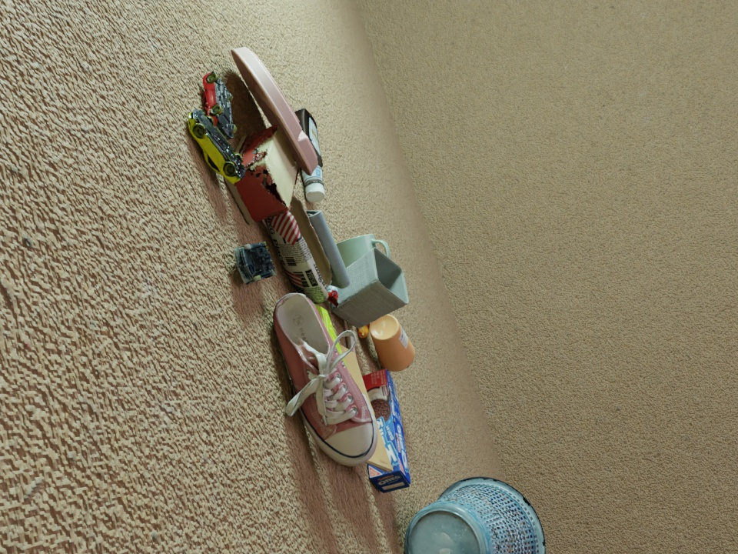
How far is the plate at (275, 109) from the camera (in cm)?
111.3
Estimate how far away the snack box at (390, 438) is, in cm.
120.7
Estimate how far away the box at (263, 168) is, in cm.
101.9
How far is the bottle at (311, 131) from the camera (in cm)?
136.5
